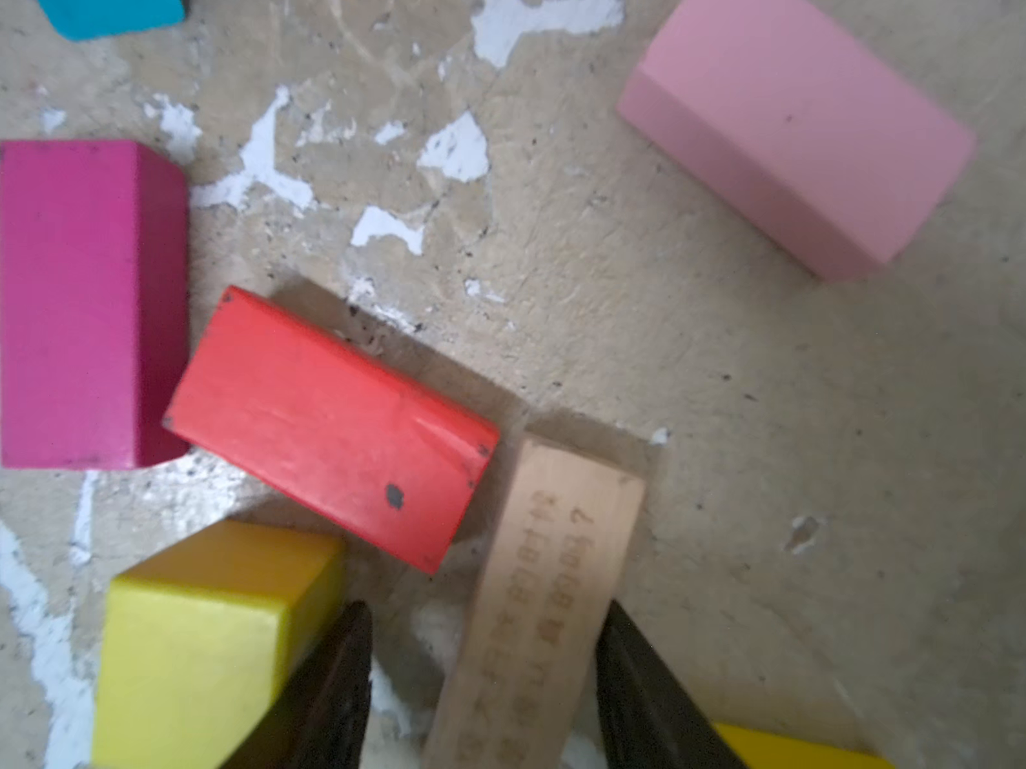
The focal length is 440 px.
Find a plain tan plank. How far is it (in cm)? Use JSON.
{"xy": [553, 568], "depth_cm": 8.4}
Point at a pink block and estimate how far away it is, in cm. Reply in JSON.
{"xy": [759, 93], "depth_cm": 8.2}
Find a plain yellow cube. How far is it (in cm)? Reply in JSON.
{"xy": [221, 611], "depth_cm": 6.9}
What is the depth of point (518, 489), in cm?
8.4
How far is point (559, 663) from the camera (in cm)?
8.5
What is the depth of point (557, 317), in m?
0.10
